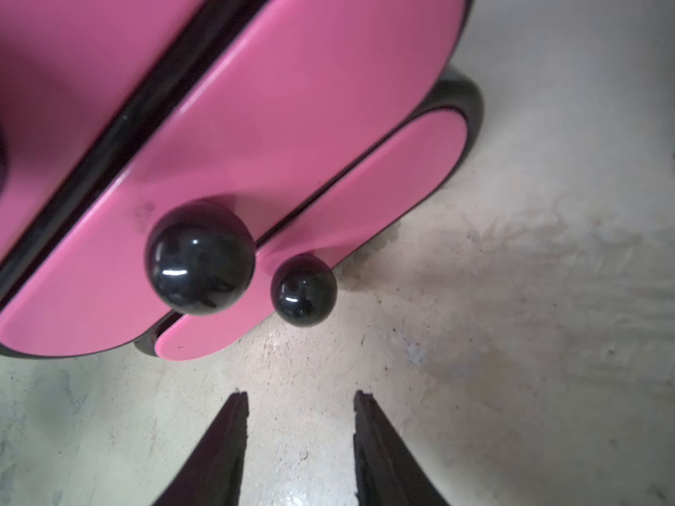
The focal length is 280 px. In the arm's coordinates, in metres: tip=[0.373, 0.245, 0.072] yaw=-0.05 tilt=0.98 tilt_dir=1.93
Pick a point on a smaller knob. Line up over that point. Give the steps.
Smaller knob: at (302, 283)
Where the gripper would land: (360, 403)
Offset right in the image ≈ -0.004 m
Offset up in the image ≈ 0.044 m
Image right, in the arm's axes = (cos(yaw), sin(yaw)) = (cos(-0.05), sin(-0.05)) = (0.999, -0.050)
Image up, in the arm's axes = (-sin(yaw), cos(yaw)) = (0.050, 0.999)
Move = offset right * image right + offset up * image up = -0.004 * (0.999, -0.050) + 0.044 * (0.050, 0.999) = (-0.002, 0.044) m
Target = tip + move = (0.373, 0.245) + (-0.002, 0.044) = (0.371, 0.289) m
Distance to move = sqrt((-0.002)^2 + 0.044^2) = 0.044 m
Lined up before the move (within 0.02 m)? 0.044 >= 0.02, so no
